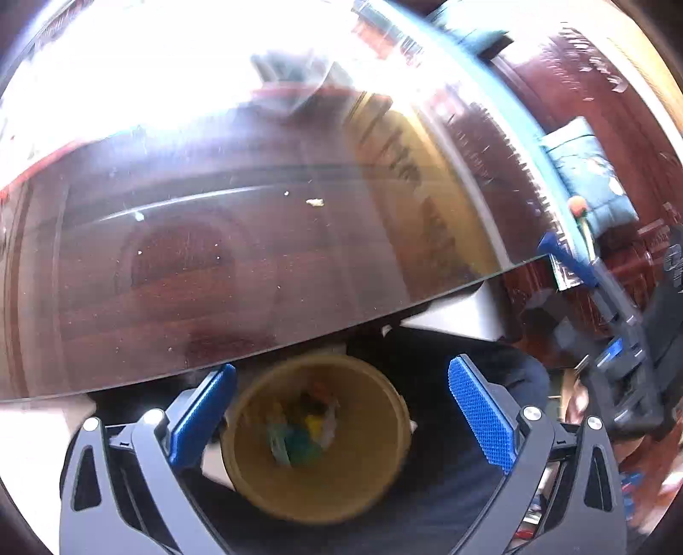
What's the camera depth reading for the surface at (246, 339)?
Approximately 4.3 in.
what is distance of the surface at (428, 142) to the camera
It's roughly 8.0 in from the lens.
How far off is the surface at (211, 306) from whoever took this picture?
Maybe 4.1 in.
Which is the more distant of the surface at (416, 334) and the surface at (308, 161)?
It would be the surface at (416, 334).
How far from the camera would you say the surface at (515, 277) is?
I'd estimate 27.5 in.
